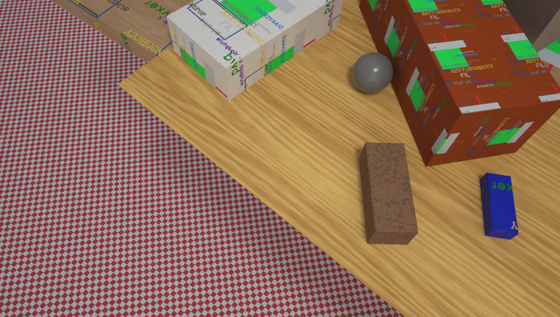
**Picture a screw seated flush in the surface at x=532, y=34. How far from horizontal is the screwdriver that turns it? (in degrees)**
0 degrees

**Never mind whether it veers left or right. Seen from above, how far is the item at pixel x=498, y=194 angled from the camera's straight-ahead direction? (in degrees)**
4 degrees

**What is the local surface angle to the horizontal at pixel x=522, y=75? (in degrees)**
0 degrees

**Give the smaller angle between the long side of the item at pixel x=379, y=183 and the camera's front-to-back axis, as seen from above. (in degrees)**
4 degrees

